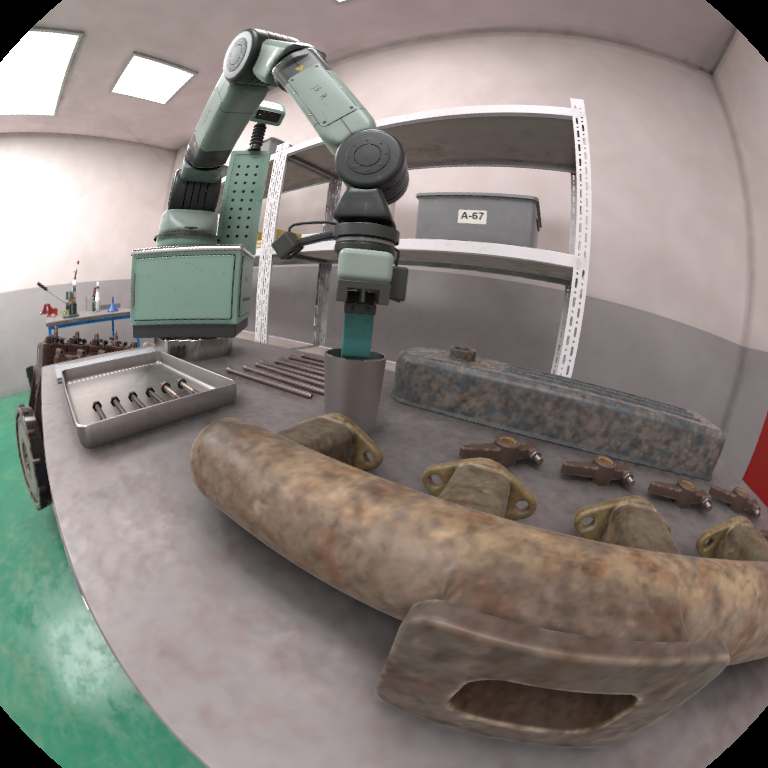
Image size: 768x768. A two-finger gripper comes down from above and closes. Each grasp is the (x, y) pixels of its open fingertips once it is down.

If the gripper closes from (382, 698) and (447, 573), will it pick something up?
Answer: No

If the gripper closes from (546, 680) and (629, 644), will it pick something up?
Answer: No

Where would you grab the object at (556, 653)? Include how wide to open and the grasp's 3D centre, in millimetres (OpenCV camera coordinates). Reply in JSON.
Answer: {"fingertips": [[587, 710], [593, 620]], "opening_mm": 32, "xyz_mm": [56, 75, 42]}

